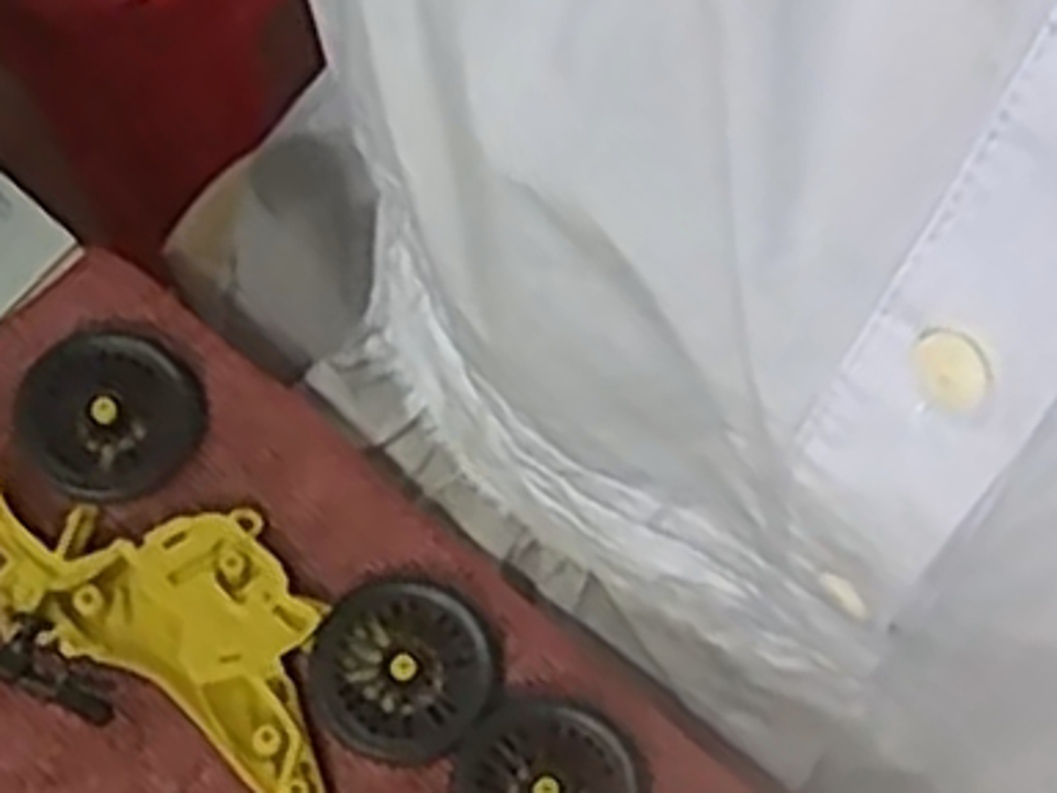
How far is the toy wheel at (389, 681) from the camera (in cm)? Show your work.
Edge pixels: (398, 573), (399, 766)
Real span ≈ 4.0 cm
Span in pixels = √((399 − 398)² + (766 − 573)²) = 193 px
Focal length ≈ 1760 px
Depth = focal length × real span ÷ span in pixels = 1760 × 4.0 ÷ 193 = 36.5 cm
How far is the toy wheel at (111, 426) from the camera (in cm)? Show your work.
Edge pixels: (13, 415), (208, 415)
Real span ≈ 4.2 cm
Span in pixels = 208 − 13 = 195 px
Depth = focal length × real span ÷ span in pixels = 1760 × 4.2 ÷ 195 = 37.9 cm
